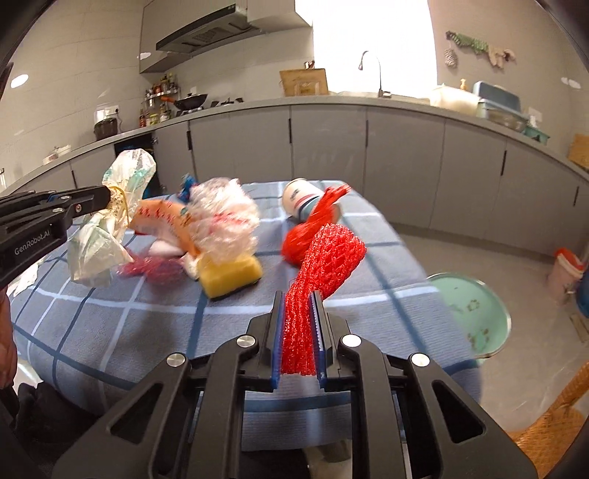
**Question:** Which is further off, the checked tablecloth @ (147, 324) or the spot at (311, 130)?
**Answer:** The more distant is the spot at (311, 130).

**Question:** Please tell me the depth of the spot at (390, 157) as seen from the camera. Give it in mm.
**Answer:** It's 1074 mm away.

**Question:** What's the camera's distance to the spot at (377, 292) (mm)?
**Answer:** Close to 238 mm.

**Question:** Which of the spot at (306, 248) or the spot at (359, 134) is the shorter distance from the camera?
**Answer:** Should be the spot at (306, 248).

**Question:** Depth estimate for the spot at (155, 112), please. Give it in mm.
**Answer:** 1814 mm from the camera.

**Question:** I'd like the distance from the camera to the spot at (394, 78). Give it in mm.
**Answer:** About 1218 mm.

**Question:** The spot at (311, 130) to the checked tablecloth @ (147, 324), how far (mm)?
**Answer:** I'd say 1217 mm.

